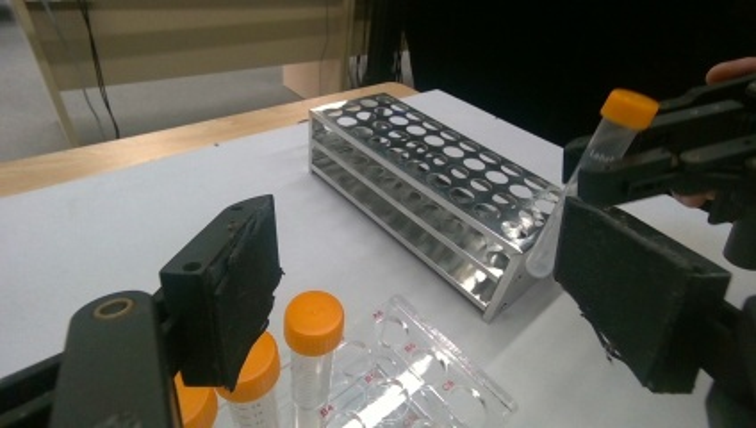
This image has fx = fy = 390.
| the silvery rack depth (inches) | 11.0 |
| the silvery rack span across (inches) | 4.5 |
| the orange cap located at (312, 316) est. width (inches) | 0.8 |
